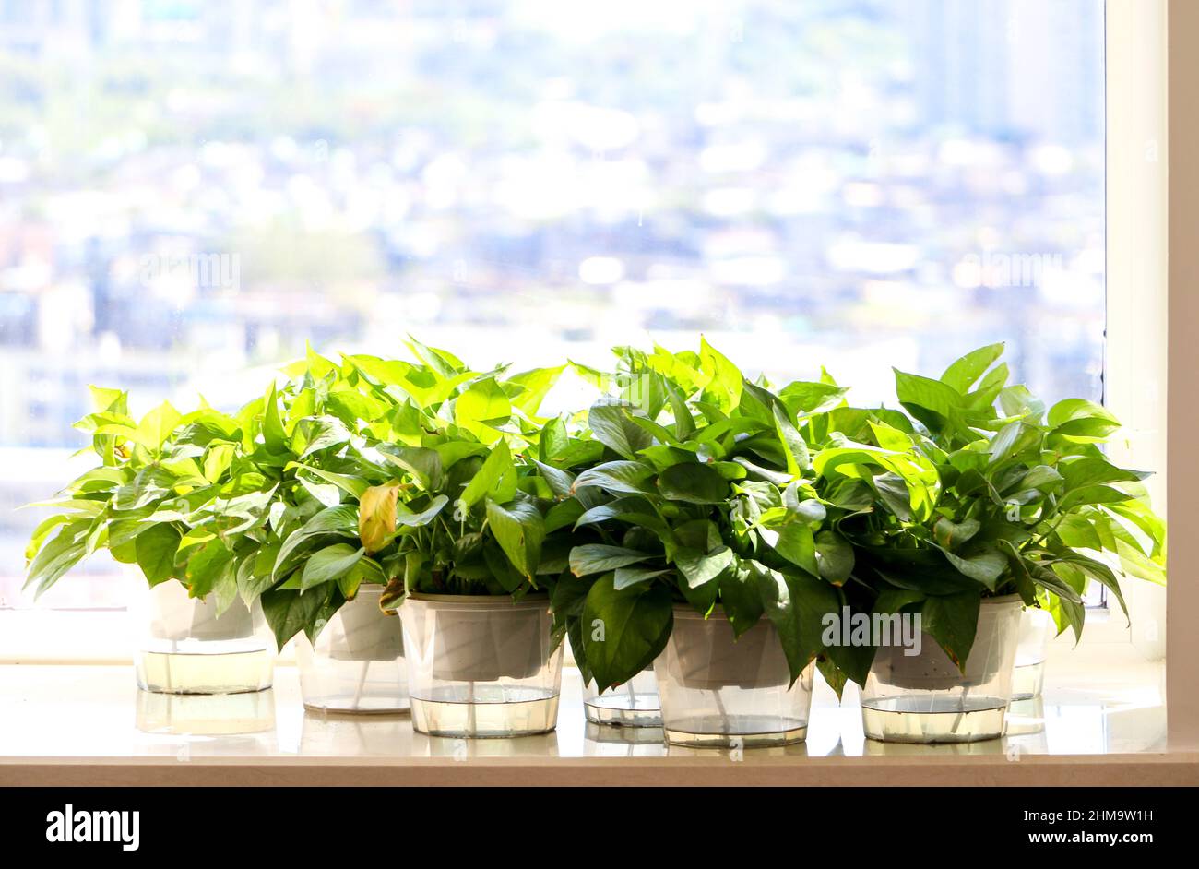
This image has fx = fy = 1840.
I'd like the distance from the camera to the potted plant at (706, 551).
Around 149.6 cm
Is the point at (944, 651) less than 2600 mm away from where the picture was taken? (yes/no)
Yes
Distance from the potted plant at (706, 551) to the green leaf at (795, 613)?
Around 8.7 cm
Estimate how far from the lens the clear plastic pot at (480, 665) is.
Around 158.9 cm
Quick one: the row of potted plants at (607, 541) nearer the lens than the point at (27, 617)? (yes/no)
Yes
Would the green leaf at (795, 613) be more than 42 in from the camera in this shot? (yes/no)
Yes
